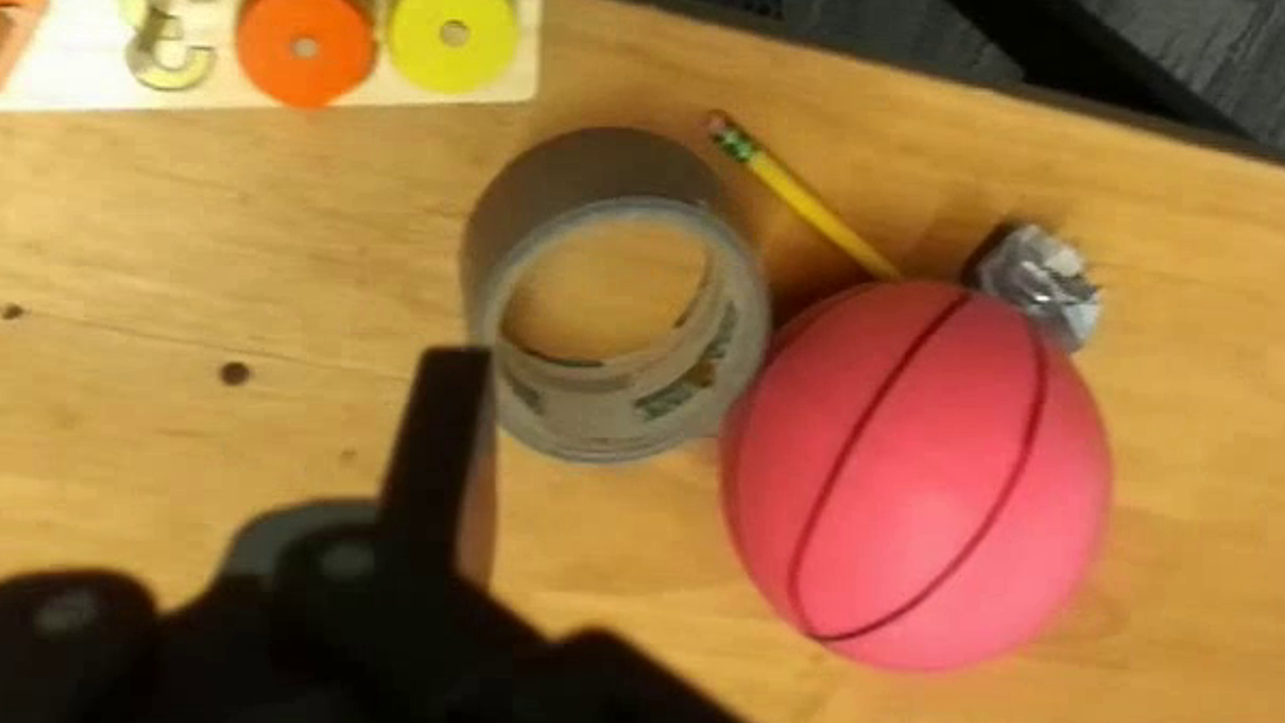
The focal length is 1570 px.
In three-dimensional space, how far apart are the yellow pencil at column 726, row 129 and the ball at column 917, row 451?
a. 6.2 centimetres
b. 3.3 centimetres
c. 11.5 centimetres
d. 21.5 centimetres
c
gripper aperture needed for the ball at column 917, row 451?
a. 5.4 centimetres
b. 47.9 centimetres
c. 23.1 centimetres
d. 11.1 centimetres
d
